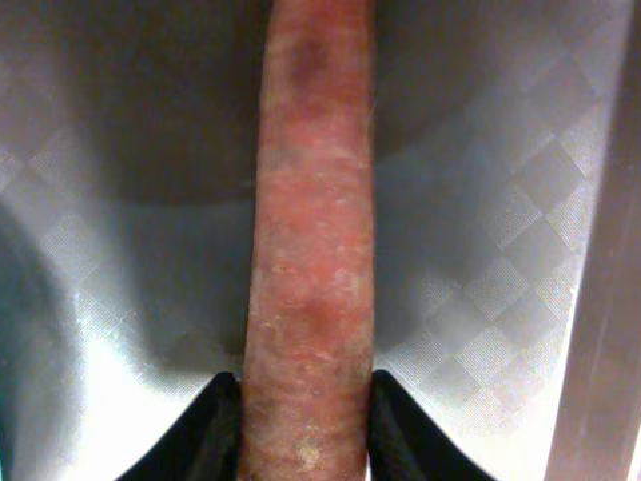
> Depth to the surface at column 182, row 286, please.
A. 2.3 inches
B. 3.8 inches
B
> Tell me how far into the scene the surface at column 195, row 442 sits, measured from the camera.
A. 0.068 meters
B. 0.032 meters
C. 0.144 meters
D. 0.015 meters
A
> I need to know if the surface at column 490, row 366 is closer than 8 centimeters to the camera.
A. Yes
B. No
B
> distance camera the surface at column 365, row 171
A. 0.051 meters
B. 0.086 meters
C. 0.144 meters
B
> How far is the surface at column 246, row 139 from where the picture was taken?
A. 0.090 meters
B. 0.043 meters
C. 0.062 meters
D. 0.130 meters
A
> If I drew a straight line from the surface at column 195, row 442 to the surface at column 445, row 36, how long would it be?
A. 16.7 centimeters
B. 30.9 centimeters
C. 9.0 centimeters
C
